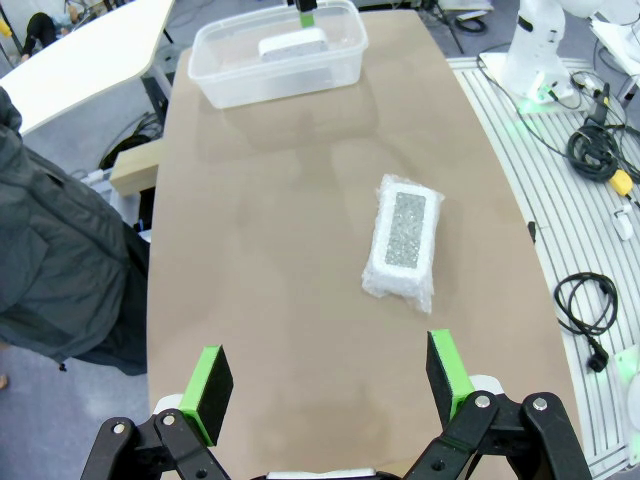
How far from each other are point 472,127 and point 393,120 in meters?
0.144

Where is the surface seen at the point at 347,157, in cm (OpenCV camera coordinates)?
(4.0, -14.5, 58.6)

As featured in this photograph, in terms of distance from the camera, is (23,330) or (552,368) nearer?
(552,368)

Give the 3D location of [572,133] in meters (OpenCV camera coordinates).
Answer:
(0.620, -0.280, 0.726)

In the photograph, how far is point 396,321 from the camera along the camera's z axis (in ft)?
1.539

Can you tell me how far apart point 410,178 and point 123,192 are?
5.113ft

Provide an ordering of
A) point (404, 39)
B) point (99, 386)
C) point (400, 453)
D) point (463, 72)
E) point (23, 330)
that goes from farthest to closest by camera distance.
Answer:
point (99, 386)
point (463, 72)
point (404, 39)
point (23, 330)
point (400, 453)

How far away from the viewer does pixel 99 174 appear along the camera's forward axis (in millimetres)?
1694

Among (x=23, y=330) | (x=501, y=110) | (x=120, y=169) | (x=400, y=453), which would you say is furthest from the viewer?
(x=120, y=169)

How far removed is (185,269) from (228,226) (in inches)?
3.74

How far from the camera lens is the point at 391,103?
2.063ft

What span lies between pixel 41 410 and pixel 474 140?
83.27 inches

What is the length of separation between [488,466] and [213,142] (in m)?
0.681

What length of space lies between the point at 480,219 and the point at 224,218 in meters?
0.398

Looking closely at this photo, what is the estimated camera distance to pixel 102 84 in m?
0.786

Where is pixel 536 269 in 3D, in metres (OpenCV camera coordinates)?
(0.315, 0.035, 0.474)

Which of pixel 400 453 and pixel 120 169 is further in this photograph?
pixel 120 169

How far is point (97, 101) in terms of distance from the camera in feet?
7.205

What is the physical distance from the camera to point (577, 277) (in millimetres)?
579

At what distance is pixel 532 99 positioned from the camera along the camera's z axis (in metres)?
0.753

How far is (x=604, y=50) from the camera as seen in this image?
182.6 cm

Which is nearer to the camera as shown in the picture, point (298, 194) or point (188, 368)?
point (188, 368)

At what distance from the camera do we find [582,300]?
570 mm
